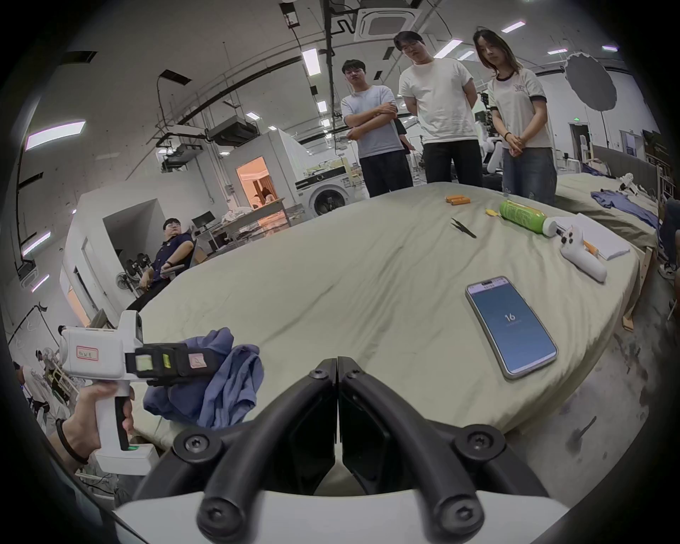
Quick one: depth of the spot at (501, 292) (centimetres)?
Roughly 22.0 centimetres from the viewpoint.

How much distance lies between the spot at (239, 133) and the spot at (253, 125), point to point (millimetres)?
Somewhere around 1228 millimetres.

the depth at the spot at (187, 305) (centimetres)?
Roughly 60.7 centimetres.

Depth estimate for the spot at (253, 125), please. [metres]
5.490 metres from the camera.

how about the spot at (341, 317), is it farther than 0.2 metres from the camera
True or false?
True.

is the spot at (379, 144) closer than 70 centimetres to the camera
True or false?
False.

